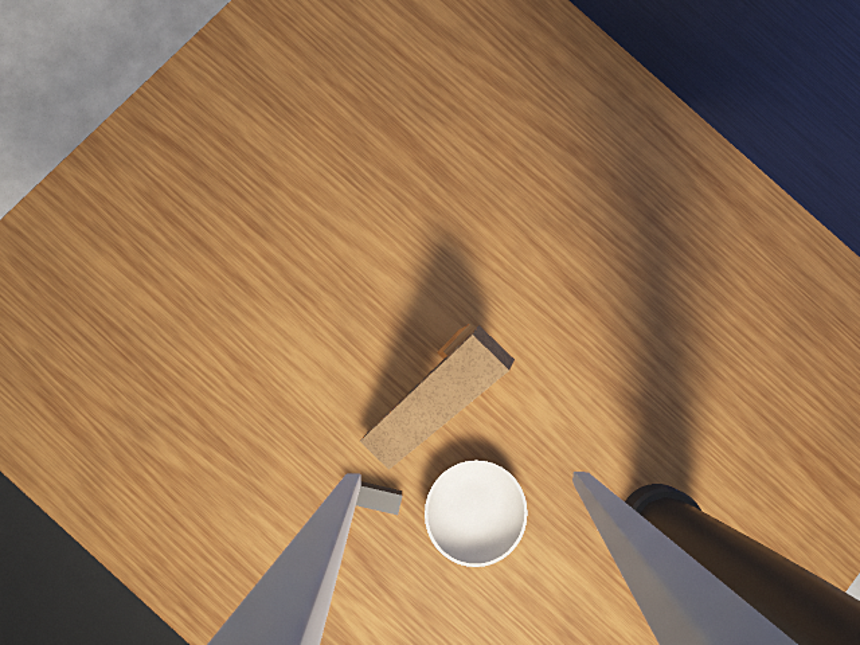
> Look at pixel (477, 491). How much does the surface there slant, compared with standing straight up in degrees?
around 90°
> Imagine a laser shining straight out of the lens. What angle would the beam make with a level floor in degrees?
around 85°
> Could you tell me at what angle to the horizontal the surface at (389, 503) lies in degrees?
around 0°
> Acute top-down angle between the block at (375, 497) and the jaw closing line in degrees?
around 14°
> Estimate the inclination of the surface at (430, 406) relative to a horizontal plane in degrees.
around 37°
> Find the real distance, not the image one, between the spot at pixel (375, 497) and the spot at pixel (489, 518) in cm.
around 12.5 cm
